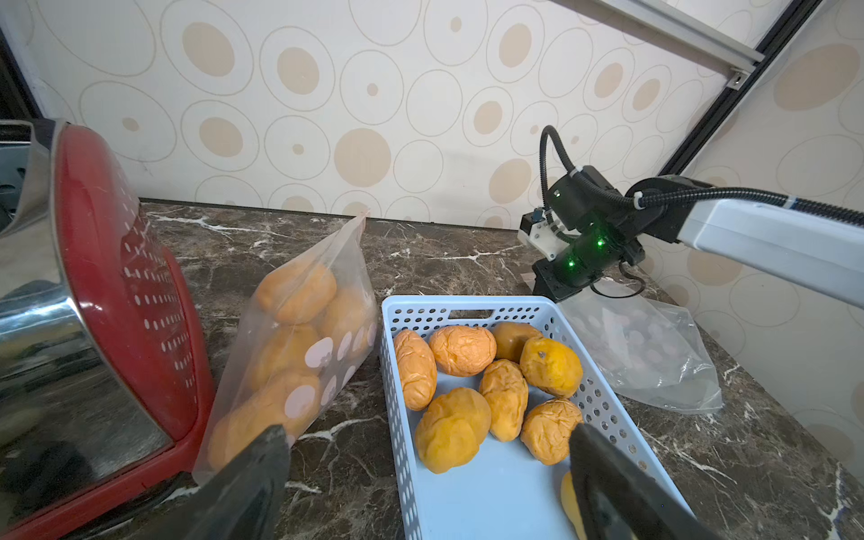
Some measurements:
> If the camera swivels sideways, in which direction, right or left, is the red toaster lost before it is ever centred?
right
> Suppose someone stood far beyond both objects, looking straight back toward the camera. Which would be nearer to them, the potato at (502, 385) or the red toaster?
the potato
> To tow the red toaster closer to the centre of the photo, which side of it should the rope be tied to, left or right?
right
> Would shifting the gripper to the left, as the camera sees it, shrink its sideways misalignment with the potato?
no
